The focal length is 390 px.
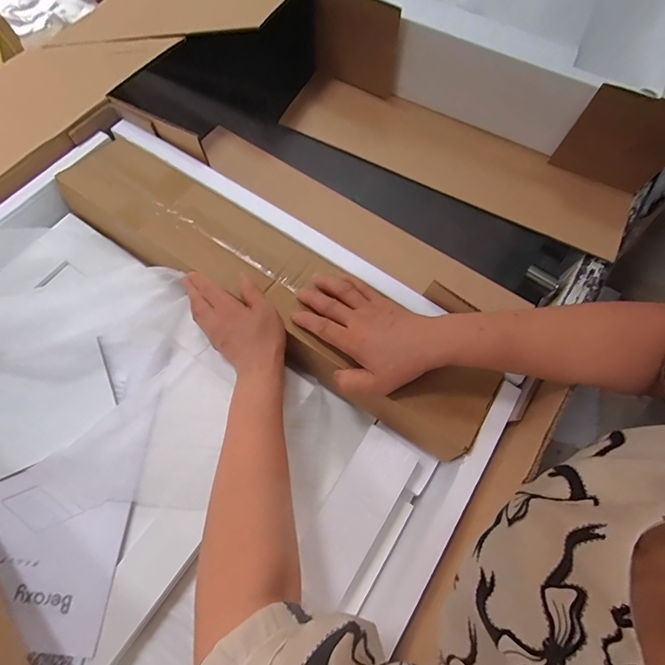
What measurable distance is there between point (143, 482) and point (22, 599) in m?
0.140

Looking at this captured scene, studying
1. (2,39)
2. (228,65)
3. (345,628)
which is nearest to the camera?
(345,628)

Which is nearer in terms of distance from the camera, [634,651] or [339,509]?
[634,651]

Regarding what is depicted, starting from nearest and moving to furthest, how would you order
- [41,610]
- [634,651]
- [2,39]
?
[634,651]
[41,610]
[2,39]

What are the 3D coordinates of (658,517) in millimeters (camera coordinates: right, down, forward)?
(137, 78, 162)

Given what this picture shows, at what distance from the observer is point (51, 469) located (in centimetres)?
38.4

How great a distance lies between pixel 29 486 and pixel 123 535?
106 millimetres

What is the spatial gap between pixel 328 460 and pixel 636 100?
654 millimetres

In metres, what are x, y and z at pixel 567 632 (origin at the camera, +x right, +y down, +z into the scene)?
(0.100, 0.128, 0.165)

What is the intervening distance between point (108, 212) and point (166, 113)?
0.380 metres

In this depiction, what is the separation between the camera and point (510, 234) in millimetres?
628

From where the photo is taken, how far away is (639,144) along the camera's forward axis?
0.617m

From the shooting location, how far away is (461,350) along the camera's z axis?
34.4 cm

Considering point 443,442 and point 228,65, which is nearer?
point 443,442

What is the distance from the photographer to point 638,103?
1.814 ft

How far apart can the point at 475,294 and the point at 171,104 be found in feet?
2.085

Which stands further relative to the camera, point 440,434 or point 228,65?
point 228,65

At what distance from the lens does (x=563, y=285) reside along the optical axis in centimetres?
61.4

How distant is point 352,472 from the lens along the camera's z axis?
0.390 m

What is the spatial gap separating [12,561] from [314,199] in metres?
0.568

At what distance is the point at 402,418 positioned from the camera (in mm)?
395

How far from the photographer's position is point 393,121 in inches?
26.28

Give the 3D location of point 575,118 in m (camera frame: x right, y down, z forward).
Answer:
(0.388, -0.341, 0.617)
